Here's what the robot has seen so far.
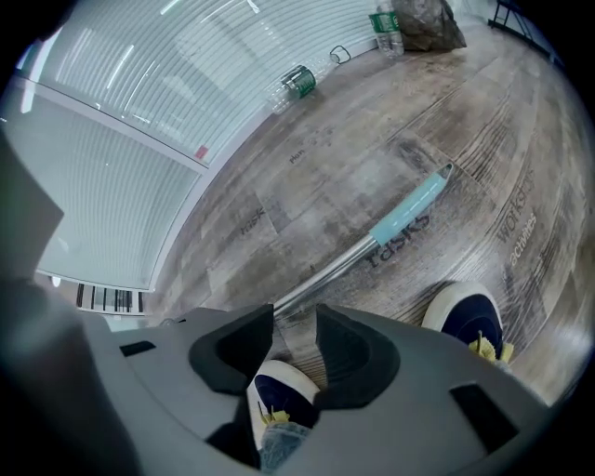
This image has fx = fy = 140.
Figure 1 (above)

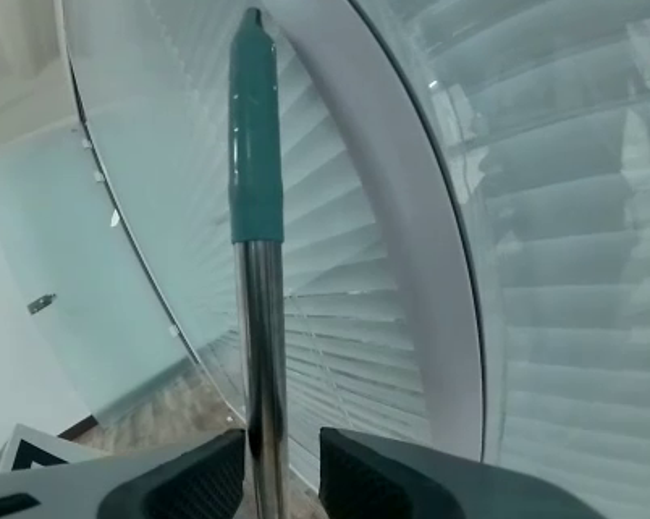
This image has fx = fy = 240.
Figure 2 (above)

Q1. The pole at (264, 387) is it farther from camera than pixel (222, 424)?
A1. No

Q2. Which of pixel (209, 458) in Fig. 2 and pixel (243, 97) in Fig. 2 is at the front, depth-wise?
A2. It looks like pixel (209, 458) in Fig. 2 is nearer.

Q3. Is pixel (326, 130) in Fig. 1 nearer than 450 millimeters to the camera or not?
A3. Yes

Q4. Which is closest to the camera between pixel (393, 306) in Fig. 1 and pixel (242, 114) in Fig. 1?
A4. It's pixel (393, 306) in Fig. 1.

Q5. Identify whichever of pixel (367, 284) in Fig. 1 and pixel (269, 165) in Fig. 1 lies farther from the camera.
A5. That would be pixel (269, 165) in Fig. 1.

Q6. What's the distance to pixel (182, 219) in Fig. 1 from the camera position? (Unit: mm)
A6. Somewhere near 563 millimeters.

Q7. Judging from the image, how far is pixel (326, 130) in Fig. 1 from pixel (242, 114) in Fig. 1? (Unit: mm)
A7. 356 millimeters or so.

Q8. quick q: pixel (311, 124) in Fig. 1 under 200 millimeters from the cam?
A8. No

